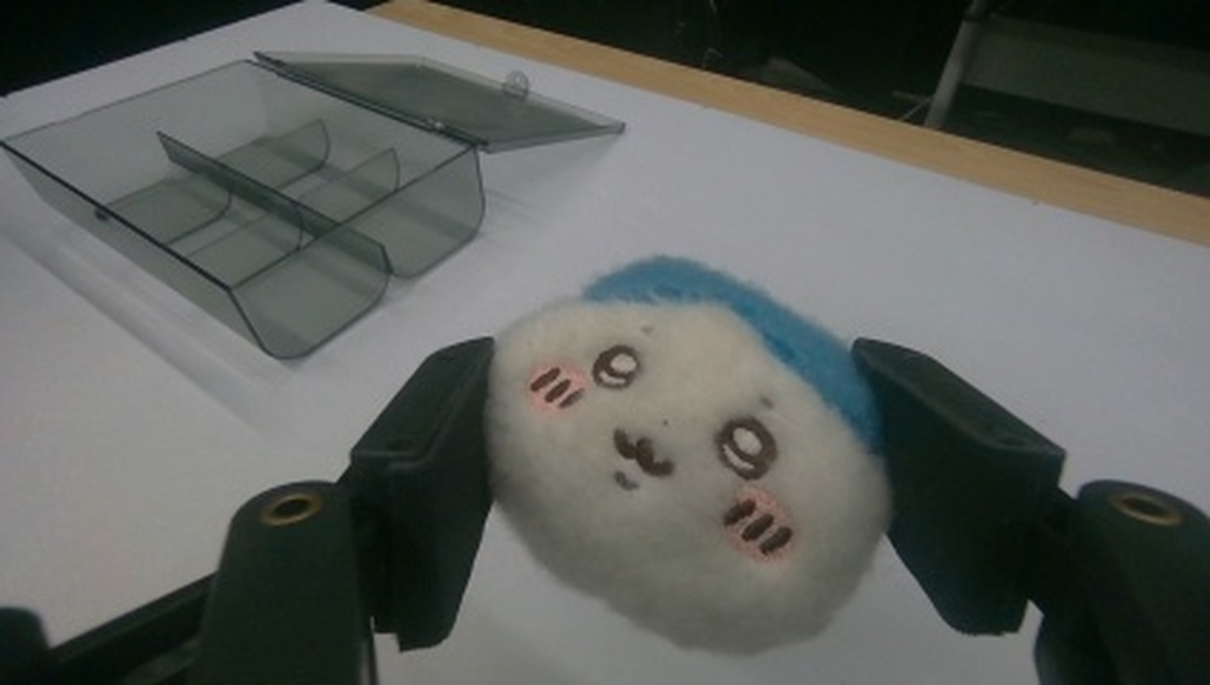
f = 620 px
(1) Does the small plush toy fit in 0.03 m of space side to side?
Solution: No.
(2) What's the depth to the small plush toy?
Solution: 0.071 m.
